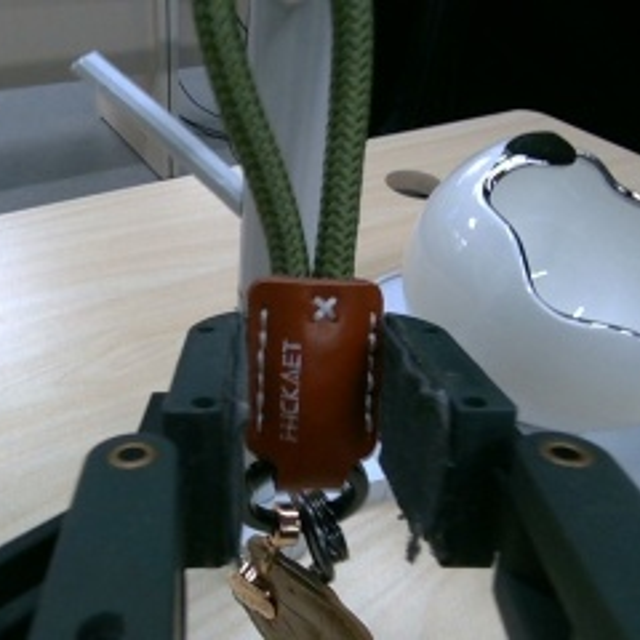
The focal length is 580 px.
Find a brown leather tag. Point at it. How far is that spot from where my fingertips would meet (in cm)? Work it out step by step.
Where the fingertips would meet: at (316, 358), depth: about 11.4 cm
Brown leather tag: at (316, 318), depth: about 8.8 cm
Ahead = object depth - fingertip depth = 8.8 - 11.4 = -2.6 cm
Right of the fingertips: about -0.2 cm
Down from the fingertips: about -0.8 cm
Distance = sqrt(ahead^2 + right^2 + down^2) = sqrt((-2.6)^2 + (-0.2)^2 + (-0.8)^2) = 2.7 cm
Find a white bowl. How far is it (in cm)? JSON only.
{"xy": [558, 268], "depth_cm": 29.0}
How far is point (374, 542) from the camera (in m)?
0.227
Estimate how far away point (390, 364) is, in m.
0.089
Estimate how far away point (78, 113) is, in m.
2.063
